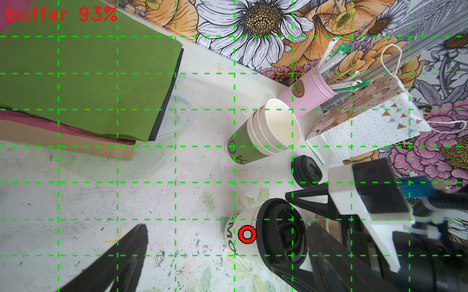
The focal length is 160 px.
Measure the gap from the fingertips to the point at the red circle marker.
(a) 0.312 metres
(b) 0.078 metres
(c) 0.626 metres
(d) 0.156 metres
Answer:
d
